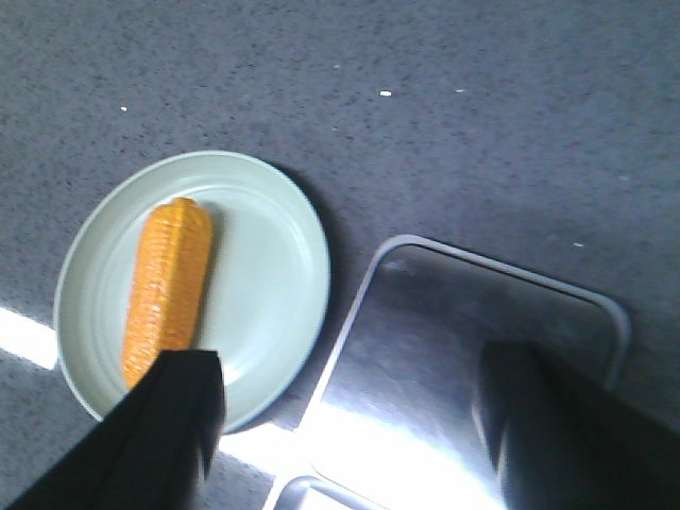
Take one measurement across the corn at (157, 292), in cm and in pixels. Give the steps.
True size ≈ 4.4 cm
Opposite edges: (131, 288), (199, 300)
Size in pixels = sqrt((199 - 131)^2 + (300 - 288)^2) = 69 px
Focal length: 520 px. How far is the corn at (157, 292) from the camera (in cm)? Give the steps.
Depth = focal length * true size / size in pixels = 520 * 4.4 / 69 = 33.2 cm
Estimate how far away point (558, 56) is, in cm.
35.3
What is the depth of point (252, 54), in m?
0.41
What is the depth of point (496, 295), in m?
0.29
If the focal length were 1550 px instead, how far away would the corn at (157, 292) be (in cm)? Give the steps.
Depth = focal length * true size / size in pixels = 1550 * 4.4 / 69 = 98.8 cm
